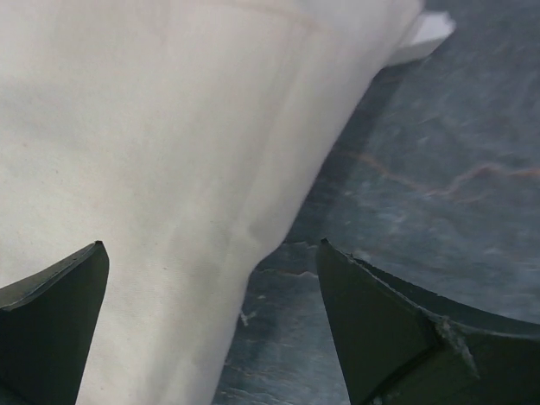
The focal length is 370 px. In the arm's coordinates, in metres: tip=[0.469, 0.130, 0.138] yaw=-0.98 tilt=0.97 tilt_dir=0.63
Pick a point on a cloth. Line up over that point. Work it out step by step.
Cloth: pixel (126, 123)
Going straight down, the gripper lands at: (222, 245)
Offset right in the image ~ -0.059 m
Offset up in the image ~ 0.078 m
Image right, in the arm's axes = (cos(yaw), sin(yaw)) = (cos(-0.98), sin(-0.98)) = (0.557, -0.830)
Image up, in the arm's axes = (-sin(yaw), cos(yaw)) = (0.830, 0.557)
Move = offset right * image right + offset up * image up = -0.059 * (0.557, -0.830) + 0.078 * (0.830, 0.557) = (0.032, 0.092) m
Goal = tip + move = (0.469, 0.130) + (0.032, 0.092) = (0.501, 0.222) m
Distance to move = sqrt(0.032**2 + 0.092**2) = 0.097 m
Lined up before the move (within 0.02 m)? 0.097 >= 0.02, so no
